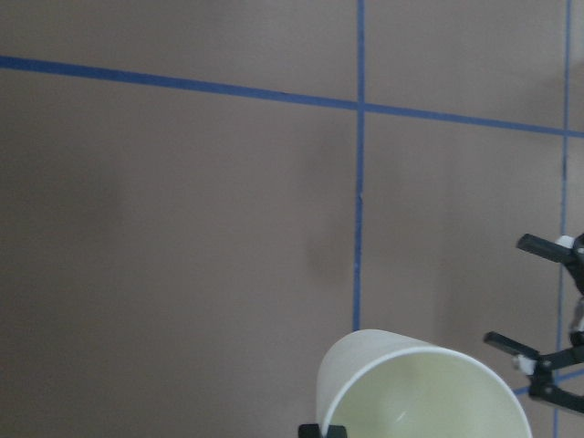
Prompt: Give me the direct distance from the surface at [257, 42] to the surface at [567, 45]. (in centimetres) Return JSON.
Response: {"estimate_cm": 53.1}

Prompt: Identify whichever of the surface at [545, 145] and the surface at [234, 123] lies farther from the camera. Return JSON.
Response: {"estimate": "surface at [545, 145]"}

Prompt: What's the depth to the surface at [328, 213] (centimetres)? Return JSON.
Response: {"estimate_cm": 47.4}

Prompt: How far back from the lens is the surface at [257, 42] (centimetres)? Return JSON.
Response: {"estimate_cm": 43.1}

Prompt: Camera-to-surface at [170, 243] range (centimetres)? Return JSON.
Response: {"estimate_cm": 39.7}

